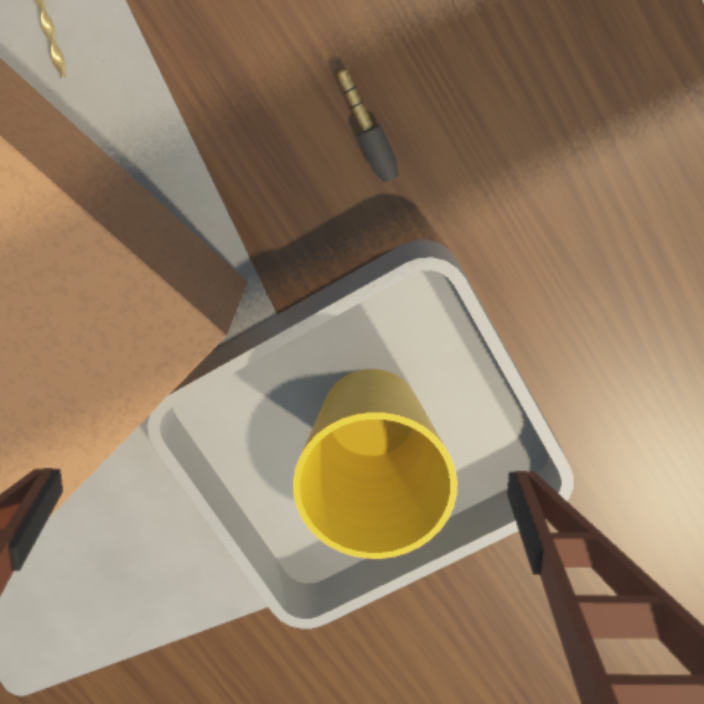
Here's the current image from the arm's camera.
What's the horizontal offset of the cup seen at column 374, row 470 from the tool tip in this view?
A. 1 in right
B. 1 in left
Answer:
A
If the end effector should aim straight at the drill bit seen at column 52, row 37, what in-plane move is needed?
A. 5 in left, 2 in up
B. 5 in left, 2 in down
C. 5 in right, 2 in down
D. 5 in right, 2 in up
Answer:
A
Where does the surface at column 11, row 143 sit laterally compared with the fingertips?
A. 5 in left
B. 5 in right
Answer:
A
